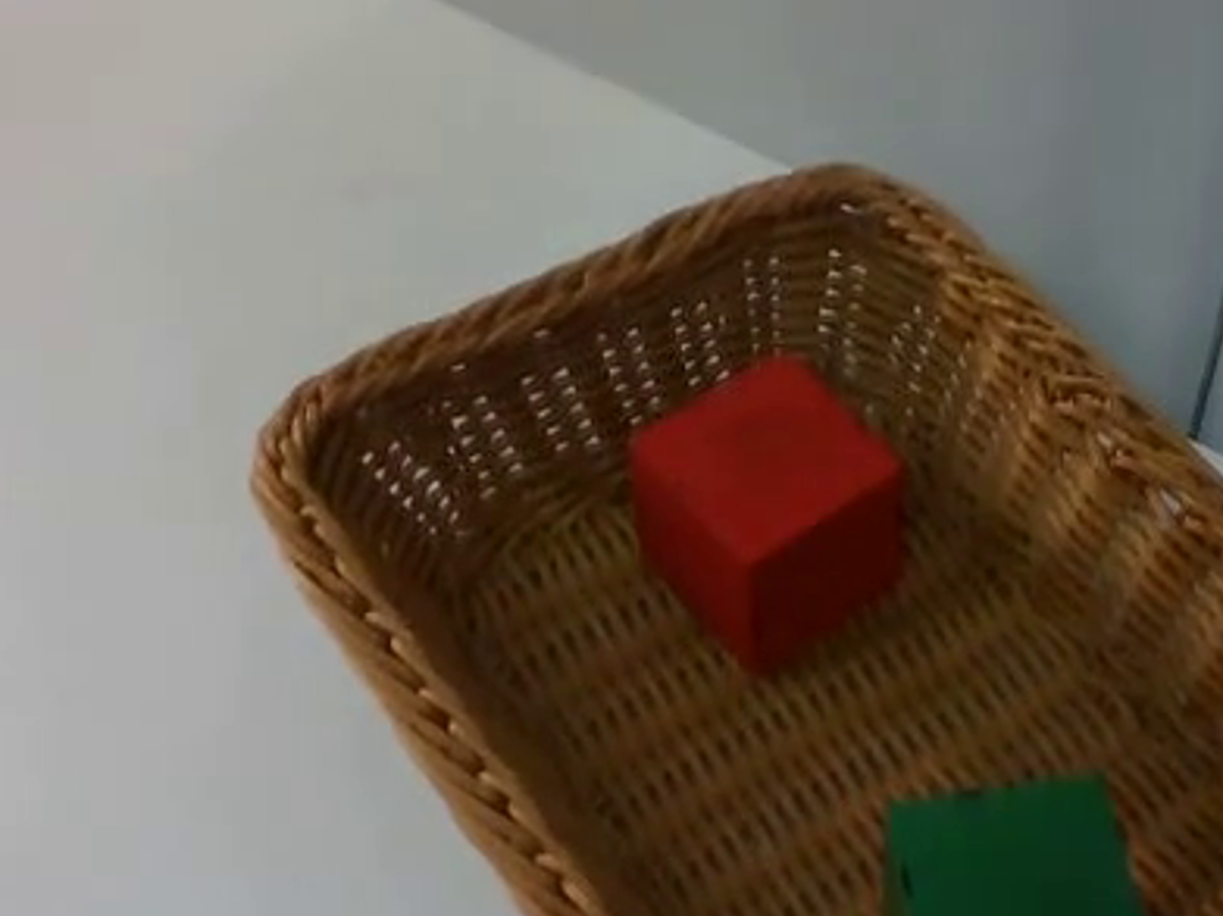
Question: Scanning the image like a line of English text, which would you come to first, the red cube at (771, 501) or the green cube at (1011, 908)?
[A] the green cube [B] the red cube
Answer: [B] the red cube

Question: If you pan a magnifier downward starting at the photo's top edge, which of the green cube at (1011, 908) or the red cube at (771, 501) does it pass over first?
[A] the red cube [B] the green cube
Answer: [A] the red cube

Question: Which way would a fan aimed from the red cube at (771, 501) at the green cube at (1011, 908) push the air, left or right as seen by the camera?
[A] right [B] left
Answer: [A] right

